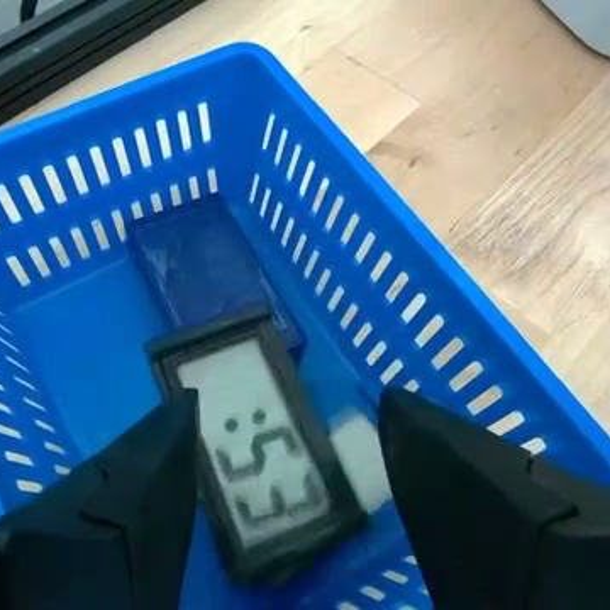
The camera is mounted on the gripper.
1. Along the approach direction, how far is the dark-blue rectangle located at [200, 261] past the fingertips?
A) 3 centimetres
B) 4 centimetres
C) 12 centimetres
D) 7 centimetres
D)
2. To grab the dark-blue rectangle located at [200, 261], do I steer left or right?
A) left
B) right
A)
